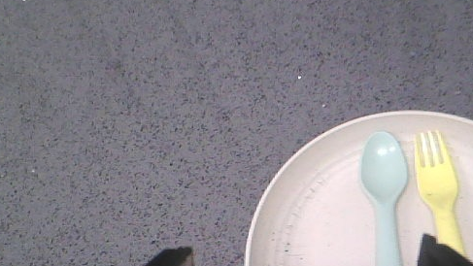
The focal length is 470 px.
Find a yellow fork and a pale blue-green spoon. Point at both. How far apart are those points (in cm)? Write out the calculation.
Yellow fork: at (438, 186), depth ≈ 31.5 cm
Pale blue-green spoon: at (384, 167), depth ≈ 32.5 cm
Difference across the image ≈ 3.6 cm
Depth difference = 32.5 - 31.5 = 1.0 cm
Total distance = √(difference across the image² + depth difference²) = √(3.6² + 1.0²) = 3.7 cm
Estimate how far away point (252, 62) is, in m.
0.415
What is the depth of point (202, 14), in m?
0.460
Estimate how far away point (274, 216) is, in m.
0.320
